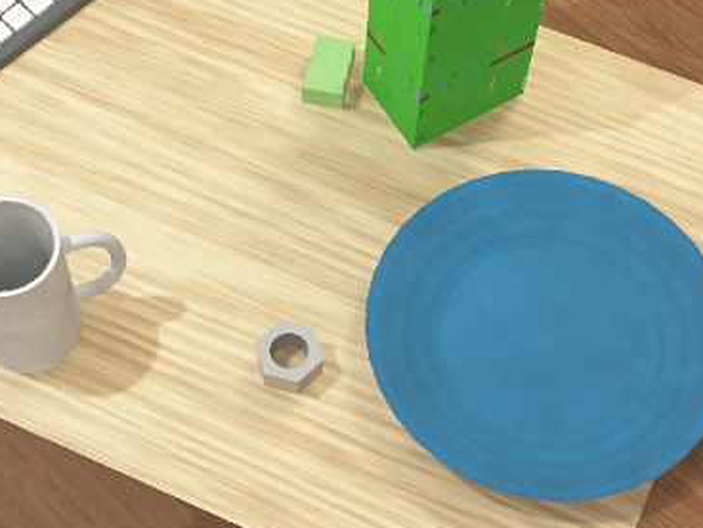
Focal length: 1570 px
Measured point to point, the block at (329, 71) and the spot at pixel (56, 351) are 274 mm apart.
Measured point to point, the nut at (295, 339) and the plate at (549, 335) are 164 mm apart.
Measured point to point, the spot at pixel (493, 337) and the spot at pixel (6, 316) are 310 mm apart.
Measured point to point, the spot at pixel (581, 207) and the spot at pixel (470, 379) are 143 mm apart.
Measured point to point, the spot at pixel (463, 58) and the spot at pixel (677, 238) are 182 mm apart.
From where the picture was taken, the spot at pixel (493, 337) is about 1014 mm away.
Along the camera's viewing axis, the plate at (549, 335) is 1016 mm out.
